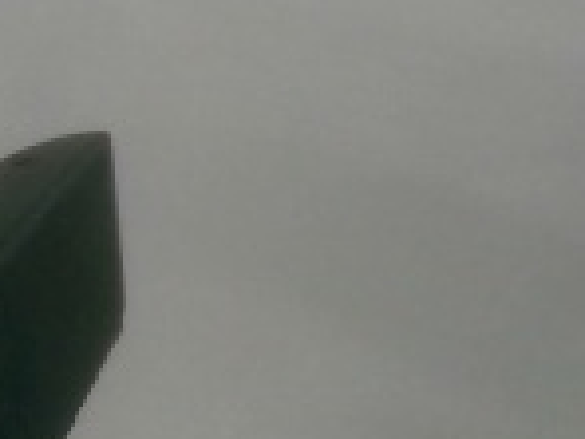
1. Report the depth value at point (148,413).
19.3 centimeters from the camera.
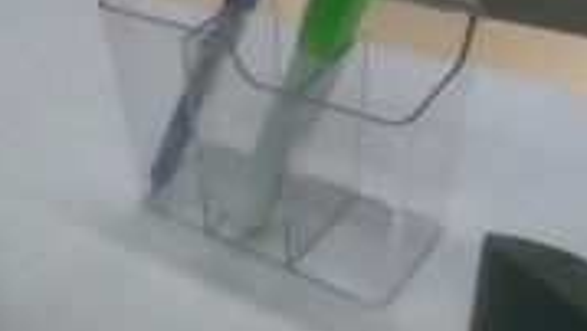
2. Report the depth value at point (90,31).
47.4 centimeters from the camera.
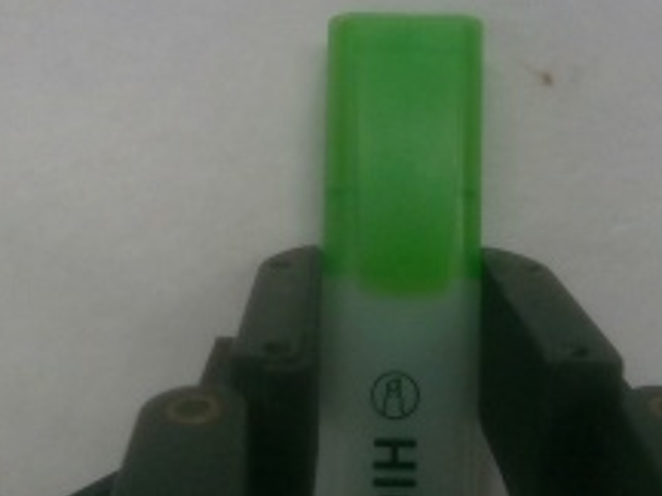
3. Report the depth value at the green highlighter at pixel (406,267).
8.0 centimeters from the camera.
